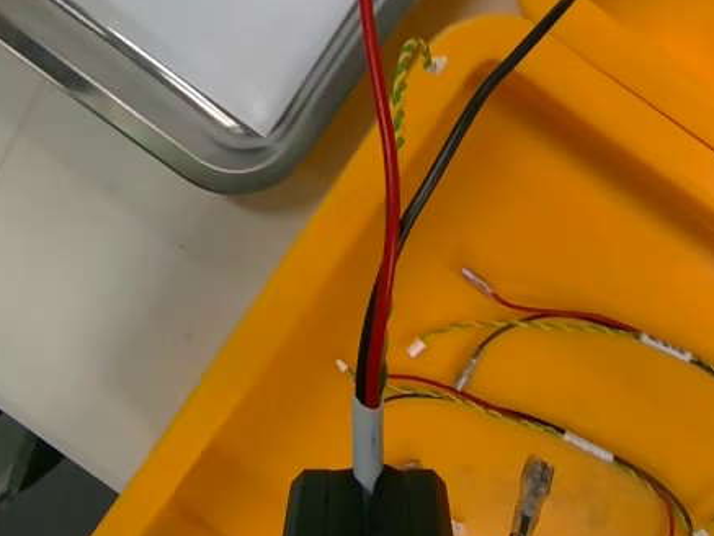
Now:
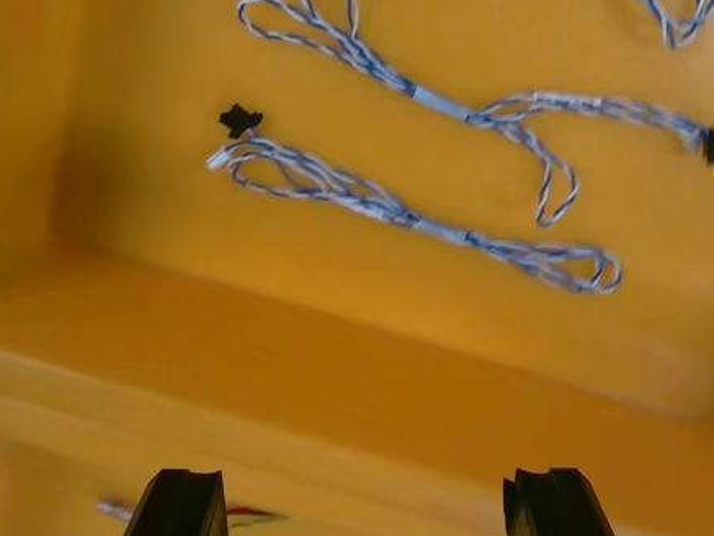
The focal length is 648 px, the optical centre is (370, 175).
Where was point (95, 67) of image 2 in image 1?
out of view
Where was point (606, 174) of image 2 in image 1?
out of view
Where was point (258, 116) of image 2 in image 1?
out of view
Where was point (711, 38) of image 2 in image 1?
out of view
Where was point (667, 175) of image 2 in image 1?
out of view
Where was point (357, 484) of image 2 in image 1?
out of view
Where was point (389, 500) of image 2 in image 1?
out of view
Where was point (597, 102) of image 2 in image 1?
out of view
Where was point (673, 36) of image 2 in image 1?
out of view
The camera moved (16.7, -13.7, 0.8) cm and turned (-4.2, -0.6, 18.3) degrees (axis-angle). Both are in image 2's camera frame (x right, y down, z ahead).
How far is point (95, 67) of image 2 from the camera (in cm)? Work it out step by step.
Match in image 1: out of view, so can't triangulate
Depth ~ 22.7 cm
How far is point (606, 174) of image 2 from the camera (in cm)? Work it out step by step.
Match in image 1: out of view, so can't triangulate
Depth ~ 22.6 cm
